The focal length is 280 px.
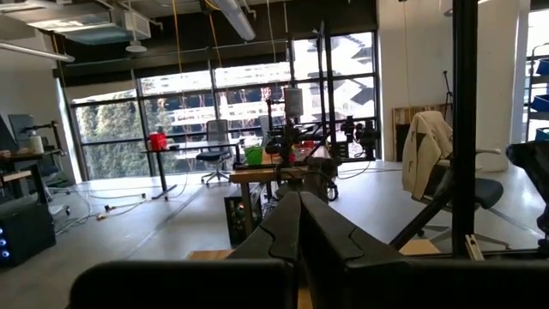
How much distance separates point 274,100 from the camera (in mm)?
4411

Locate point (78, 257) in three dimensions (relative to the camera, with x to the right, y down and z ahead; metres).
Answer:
(-1.953, 0.988, 2.712)

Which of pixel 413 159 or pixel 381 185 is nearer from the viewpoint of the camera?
pixel 413 159

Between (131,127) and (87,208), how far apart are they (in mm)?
1569

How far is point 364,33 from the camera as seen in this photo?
4.44 meters

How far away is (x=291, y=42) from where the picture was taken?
4.42m

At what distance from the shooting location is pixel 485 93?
11.743 feet

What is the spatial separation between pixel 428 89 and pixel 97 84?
5.54 metres

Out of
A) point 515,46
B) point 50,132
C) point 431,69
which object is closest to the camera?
point 515,46

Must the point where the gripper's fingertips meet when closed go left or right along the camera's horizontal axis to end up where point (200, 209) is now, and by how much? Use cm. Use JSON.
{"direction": "left", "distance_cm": 101.4}

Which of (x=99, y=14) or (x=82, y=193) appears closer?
(x=99, y=14)

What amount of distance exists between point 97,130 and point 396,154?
5282 millimetres

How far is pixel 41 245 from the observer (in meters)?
2.96

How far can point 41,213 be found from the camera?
300.3 centimetres

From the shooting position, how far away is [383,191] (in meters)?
3.53

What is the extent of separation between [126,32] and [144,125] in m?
1.53

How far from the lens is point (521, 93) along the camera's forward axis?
11.600 feet

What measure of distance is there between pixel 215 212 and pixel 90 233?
4.822 feet

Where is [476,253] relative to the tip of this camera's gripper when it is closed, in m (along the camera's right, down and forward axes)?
(0.441, 0.199, 0.509)

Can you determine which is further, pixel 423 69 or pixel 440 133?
pixel 423 69

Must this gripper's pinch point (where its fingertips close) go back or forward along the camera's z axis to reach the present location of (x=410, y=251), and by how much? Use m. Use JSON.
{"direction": "forward", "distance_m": 0.647}

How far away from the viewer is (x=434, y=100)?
4.19 m

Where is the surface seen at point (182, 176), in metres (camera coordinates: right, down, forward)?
(-1.705, 0.353, 5.036)

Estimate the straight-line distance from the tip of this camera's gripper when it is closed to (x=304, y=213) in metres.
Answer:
0.02

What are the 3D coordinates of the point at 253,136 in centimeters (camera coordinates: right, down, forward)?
(-39.1, -34.3, 477.2)

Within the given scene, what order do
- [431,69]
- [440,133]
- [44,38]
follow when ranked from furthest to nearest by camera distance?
[44,38] > [431,69] > [440,133]

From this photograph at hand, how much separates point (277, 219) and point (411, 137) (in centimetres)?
214.7
